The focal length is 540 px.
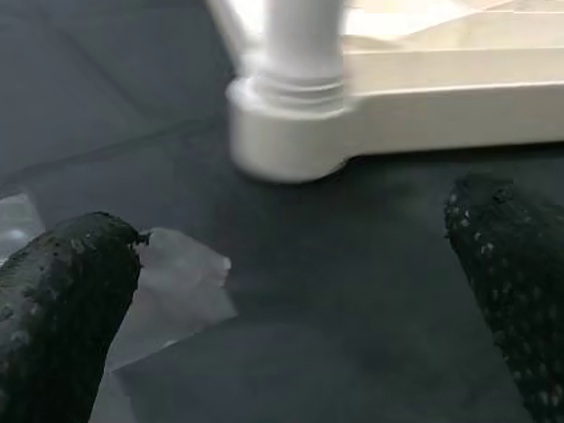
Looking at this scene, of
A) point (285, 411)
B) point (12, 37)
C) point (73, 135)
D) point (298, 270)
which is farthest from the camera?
point (12, 37)

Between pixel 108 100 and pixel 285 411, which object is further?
pixel 108 100

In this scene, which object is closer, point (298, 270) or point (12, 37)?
point (298, 270)

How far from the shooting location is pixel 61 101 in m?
0.266

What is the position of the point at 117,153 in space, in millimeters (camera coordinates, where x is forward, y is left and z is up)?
(233, 72, 26)

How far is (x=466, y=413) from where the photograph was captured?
14.6 cm

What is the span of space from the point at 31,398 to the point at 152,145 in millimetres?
187

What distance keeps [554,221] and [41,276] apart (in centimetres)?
7.0

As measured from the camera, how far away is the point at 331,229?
0.203 meters

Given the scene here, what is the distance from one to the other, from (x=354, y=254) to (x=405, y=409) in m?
0.060

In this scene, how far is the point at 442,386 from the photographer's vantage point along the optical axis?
0.152 m

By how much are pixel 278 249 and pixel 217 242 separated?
0.022 meters

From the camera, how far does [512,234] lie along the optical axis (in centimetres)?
8.0

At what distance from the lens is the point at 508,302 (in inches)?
3.26

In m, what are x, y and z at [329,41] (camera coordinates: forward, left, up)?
(0.197, -0.018, 0.063)

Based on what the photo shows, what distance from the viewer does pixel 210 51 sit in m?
0.334

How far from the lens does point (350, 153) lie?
235mm

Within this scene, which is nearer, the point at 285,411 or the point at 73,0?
the point at 285,411

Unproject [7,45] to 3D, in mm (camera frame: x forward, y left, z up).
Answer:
(316, 166, 101)

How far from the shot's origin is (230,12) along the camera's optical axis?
327 mm

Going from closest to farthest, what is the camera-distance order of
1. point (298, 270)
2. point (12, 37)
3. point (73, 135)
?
1. point (298, 270)
2. point (73, 135)
3. point (12, 37)

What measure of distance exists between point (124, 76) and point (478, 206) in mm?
250

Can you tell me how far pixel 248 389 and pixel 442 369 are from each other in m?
0.056
